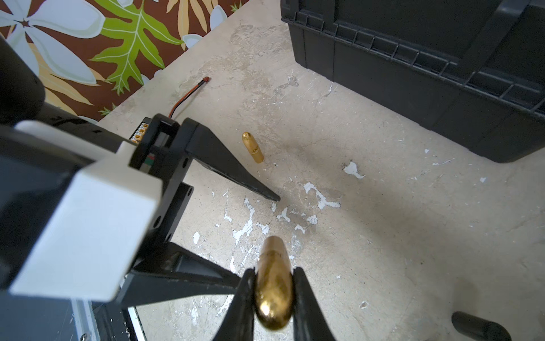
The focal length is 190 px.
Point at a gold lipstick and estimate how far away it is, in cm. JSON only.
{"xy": [274, 283], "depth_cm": 7.6}
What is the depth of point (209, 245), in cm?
30.7
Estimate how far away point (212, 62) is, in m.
0.51
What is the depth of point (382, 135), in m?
0.32
